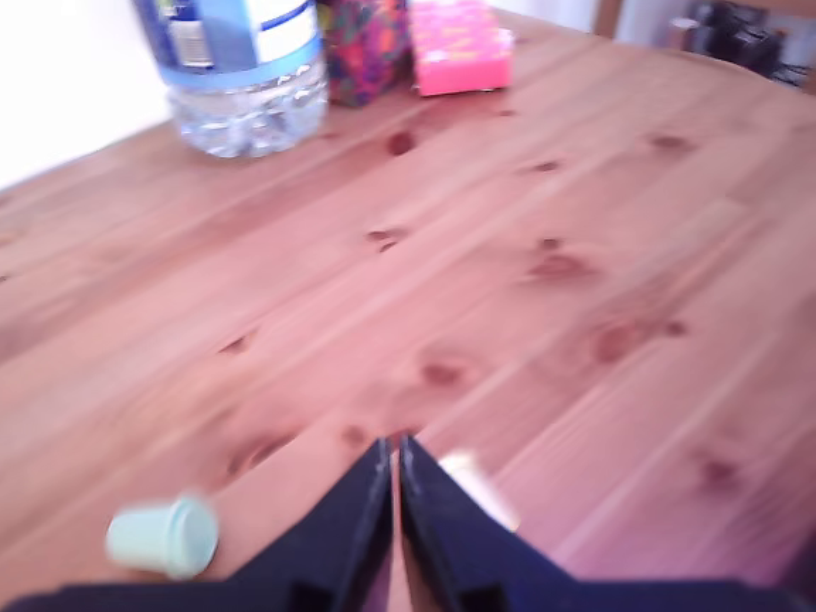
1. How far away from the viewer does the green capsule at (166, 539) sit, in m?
I'd say 0.292m.
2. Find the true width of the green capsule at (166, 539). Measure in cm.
Probably around 3.1cm.
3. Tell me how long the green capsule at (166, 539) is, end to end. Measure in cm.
Probably 5.2cm.
